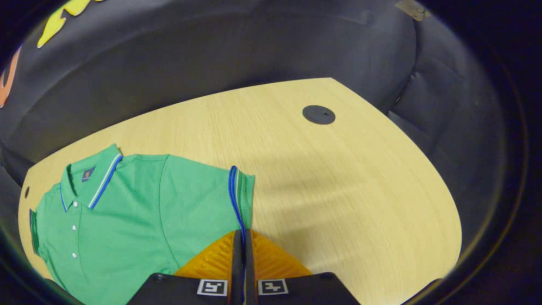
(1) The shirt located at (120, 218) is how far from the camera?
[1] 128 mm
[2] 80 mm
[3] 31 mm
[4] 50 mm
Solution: [1]
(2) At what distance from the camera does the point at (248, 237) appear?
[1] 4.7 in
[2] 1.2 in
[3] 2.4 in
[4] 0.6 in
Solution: [1]
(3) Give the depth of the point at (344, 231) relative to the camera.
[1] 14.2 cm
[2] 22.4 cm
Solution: [1]
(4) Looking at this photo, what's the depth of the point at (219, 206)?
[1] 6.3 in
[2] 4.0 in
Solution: [1]
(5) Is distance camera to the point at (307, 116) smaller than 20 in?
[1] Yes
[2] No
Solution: [1]
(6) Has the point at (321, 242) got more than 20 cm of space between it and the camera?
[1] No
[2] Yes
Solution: [1]
